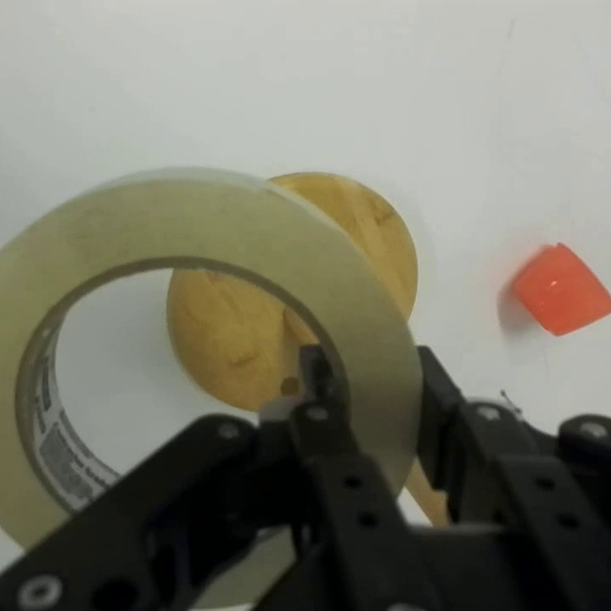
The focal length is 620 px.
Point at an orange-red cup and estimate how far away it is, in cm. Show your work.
Pixel: (563, 290)
Edge pixels: (532, 260), (588, 323)
Apparent size = √((588 - 532)² + (323 - 260)²) = 84 px
Physical size ≈ 5.5 cm
Depth = focal length × physical size / apparent size = 620 × 5.5 / 84 = 40.6 cm
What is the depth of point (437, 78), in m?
0.353
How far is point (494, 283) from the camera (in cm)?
43.6
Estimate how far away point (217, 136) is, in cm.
33.4
